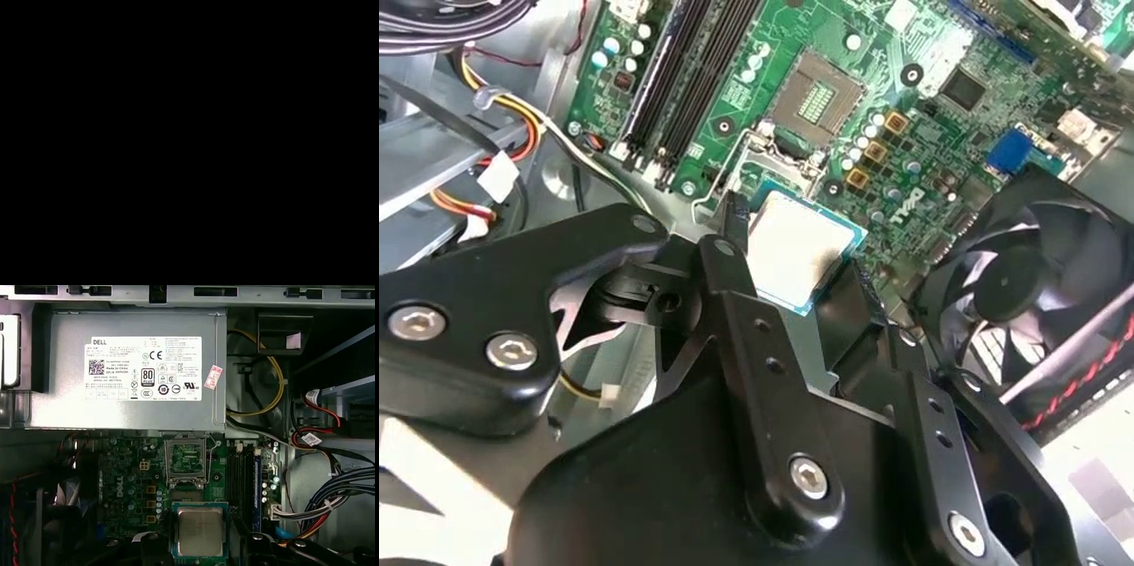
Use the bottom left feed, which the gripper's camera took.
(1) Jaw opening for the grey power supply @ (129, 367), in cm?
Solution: 7.9
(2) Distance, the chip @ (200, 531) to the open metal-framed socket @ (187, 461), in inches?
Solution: 5.7
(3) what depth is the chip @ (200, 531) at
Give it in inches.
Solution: 5.9
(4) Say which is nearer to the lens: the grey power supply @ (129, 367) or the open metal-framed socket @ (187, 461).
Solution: grey power supply
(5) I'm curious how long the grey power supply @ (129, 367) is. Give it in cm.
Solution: 11.6
